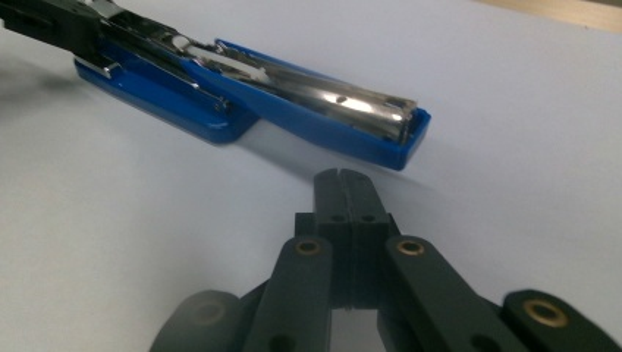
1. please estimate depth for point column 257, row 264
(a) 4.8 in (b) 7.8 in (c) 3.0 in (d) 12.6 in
(a)
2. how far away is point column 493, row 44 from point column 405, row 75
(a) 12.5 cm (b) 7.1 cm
(b)
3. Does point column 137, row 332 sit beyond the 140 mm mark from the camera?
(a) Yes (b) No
(b)
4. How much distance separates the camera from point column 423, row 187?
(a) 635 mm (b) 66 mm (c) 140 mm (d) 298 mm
(c)
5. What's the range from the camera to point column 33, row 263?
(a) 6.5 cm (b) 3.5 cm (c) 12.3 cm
(c)
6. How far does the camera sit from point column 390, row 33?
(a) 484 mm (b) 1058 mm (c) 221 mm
(c)
